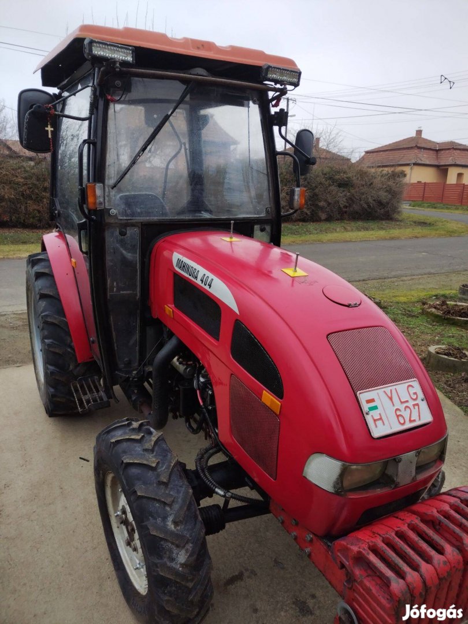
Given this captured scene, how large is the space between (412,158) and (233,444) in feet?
141

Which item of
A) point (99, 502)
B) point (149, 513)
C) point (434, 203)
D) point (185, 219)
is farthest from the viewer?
point (434, 203)

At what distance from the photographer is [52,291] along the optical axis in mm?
3320

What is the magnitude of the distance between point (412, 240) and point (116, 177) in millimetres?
13731

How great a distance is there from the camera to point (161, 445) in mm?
1990

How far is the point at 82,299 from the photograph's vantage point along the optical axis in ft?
10.5

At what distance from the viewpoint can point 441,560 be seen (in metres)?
1.45

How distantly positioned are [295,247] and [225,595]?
10888 millimetres

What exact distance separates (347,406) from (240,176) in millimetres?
1782

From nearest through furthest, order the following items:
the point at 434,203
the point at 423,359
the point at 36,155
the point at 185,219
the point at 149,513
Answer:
the point at 149,513 → the point at 185,219 → the point at 423,359 → the point at 36,155 → the point at 434,203

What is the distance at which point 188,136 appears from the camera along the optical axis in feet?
9.02

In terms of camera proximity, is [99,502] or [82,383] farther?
[82,383]

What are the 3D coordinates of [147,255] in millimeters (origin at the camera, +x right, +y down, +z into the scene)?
(-507, -334, 2785)

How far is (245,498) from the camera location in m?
2.05

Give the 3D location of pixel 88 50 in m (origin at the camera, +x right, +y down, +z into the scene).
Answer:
(-0.69, -1.24, 2.25)

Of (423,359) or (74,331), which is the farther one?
(423,359)

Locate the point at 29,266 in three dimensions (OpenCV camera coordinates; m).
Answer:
(-1.61, -0.36, 3.74)

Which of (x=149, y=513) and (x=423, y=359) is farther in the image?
(x=423, y=359)

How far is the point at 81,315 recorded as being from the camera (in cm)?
319

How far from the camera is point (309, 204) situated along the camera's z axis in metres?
16.2

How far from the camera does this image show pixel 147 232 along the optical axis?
8.97 feet

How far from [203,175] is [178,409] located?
1.39m

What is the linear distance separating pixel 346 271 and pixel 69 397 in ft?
24.1
